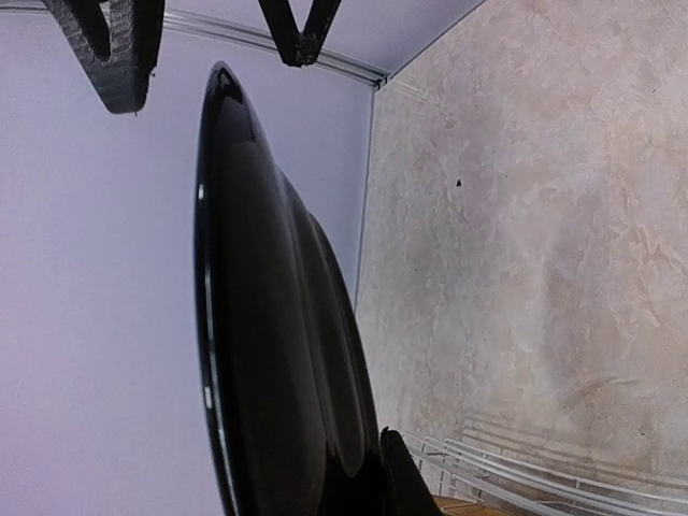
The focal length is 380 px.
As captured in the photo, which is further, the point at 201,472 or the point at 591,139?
the point at 201,472

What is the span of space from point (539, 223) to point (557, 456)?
0.720ft

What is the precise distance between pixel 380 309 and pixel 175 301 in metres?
0.33

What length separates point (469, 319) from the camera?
16.01 inches

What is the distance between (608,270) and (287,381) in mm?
301

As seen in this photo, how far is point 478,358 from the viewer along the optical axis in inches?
15.06

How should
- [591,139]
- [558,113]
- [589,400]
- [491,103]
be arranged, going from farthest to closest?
[491,103] > [558,113] > [591,139] > [589,400]

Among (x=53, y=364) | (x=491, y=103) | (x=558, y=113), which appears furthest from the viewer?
(x=53, y=364)

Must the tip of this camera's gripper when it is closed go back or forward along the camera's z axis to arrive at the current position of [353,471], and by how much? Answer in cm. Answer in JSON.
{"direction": "back", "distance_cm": 2.1}

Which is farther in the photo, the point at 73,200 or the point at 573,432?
the point at 73,200

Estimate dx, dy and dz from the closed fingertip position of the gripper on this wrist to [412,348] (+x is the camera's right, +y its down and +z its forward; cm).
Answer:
(8.9, 7.0, 40.2)

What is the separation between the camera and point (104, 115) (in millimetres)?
538

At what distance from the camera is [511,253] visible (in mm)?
365

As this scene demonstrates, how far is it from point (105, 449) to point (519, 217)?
2.271ft

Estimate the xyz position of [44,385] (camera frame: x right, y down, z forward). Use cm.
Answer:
(-48.9, 20.6, 45.8)

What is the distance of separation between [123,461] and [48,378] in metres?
0.18

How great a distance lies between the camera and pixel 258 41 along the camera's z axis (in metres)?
0.66

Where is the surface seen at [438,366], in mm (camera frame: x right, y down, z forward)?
(113, 130, 441)

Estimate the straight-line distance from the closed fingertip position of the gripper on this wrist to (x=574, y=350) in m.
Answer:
0.27

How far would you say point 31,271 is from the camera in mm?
468

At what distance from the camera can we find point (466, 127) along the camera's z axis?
45.6 cm

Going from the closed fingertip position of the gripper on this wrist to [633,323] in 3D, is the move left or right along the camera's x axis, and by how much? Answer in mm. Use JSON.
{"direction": "right", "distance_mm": 221}

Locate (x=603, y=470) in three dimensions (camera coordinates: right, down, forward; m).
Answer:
(0.207, 0.170, 0.222)

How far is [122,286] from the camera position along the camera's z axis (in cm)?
53.6

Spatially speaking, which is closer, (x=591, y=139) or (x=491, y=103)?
(x=591, y=139)

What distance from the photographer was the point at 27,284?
0.46 meters

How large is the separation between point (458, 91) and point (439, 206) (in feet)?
0.55
